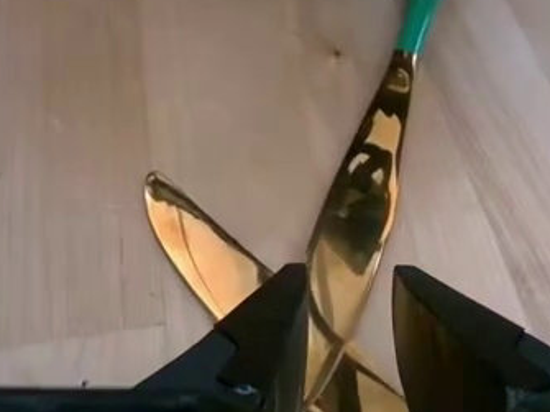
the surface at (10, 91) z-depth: 15.7 cm
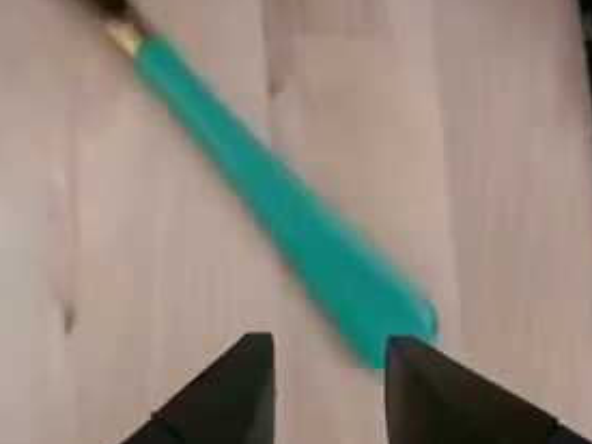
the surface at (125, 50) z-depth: 17.1 cm
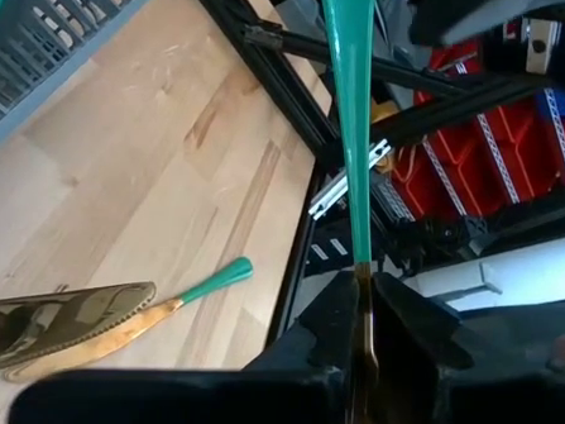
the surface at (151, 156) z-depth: 37.6 cm
